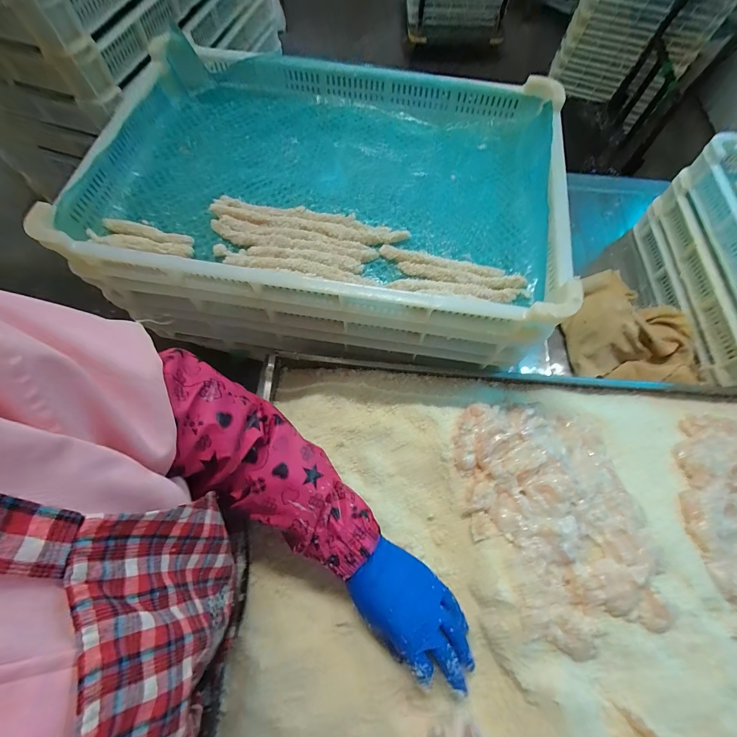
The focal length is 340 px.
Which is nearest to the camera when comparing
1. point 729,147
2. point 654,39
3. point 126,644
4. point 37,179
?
point 126,644

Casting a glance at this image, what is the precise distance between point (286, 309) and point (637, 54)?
232.2cm

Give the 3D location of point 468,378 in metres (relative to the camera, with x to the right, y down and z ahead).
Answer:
(0.144, 0.015, 0.490)

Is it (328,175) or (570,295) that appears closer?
(570,295)

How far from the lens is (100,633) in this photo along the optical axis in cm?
16.3

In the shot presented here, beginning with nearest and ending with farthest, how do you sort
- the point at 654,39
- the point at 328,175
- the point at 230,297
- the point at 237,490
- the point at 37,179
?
the point at 237,490 < the point at 230,297 < the point at 328,175 < the point at 37,179 < the point at 654,39

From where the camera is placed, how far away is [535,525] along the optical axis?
1.186ft

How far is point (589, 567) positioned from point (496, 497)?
0.11 m

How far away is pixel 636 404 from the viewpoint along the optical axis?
48.4cm

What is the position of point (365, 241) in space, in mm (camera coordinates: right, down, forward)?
(-4, -155, 418)

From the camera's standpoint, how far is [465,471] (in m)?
0.40

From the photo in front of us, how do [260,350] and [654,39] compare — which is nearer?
[260,350]

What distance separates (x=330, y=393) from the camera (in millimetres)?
470

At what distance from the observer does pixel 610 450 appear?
1.409 ft

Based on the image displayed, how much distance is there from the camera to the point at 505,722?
0.32 m

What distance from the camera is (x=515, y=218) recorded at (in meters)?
0.45

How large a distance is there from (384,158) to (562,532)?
0.52m

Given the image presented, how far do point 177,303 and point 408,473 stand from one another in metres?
0.37

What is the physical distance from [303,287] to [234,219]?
0.502 ft

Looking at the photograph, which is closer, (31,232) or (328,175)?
(31,232)

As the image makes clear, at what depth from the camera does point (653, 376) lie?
1.685ft

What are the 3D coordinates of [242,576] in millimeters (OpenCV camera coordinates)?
(-137, 225, 371)

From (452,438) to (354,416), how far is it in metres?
0.13
